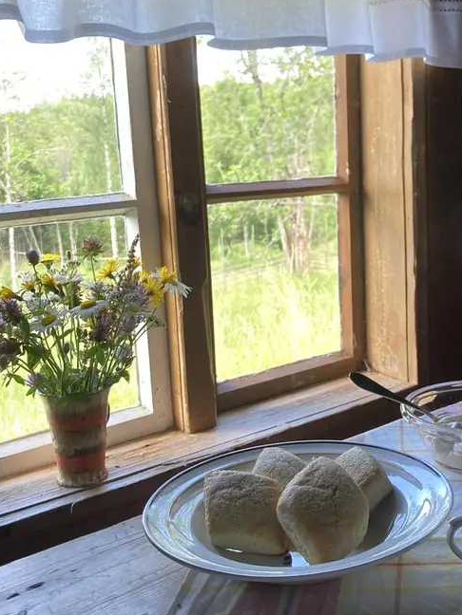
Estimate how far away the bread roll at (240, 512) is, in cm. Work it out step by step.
Edge pixels: (246, 471), (246, 553)
Actual size parallel to the image plane ≈ 7.4 cm
Apparent size = 553 − 471 = 82 px
Focal length ≈ 790 px
Depth = focal length × actual size ÷ apparent size = 790 × 7.4 ÷ 82 = 71.3 cm
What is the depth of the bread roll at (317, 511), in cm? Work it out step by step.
Edge pixels: (292, 479), (355, 550)
Actual size parallel to the image plane ≈ 8.3 cm
Apparent size = √((355 − 292)² + (550 − 479)²) = 95 px
Depth = focal length × actual size ÷ apparent size = 790 × 8.3 ÷ 95 = 69.0 cm
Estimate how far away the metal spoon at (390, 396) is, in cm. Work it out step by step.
Edge pixels: (348, 375), (437, 419)
Actual size parallel to the image plane ≈ 12.5 cm
Apparent size = √((437 − 348)² + (419 − 375)²) = 99 px
Depth = focal length × actual size ÷ apparent size = 790 × 12.5 ÷ 99 = 99.7 cm
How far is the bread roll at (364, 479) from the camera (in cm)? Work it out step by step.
Edge pixels: (349, 449), (383, 500)
Actual size parallel to the image plane ≈ 6.1 cm
Apparent size = √((383 − 349)² + (500 − 449)²) = 61 px
Depth = focal length × actual size ÷ apparent size = 790 × 6.1 ÷ 61 = 79.0 cm
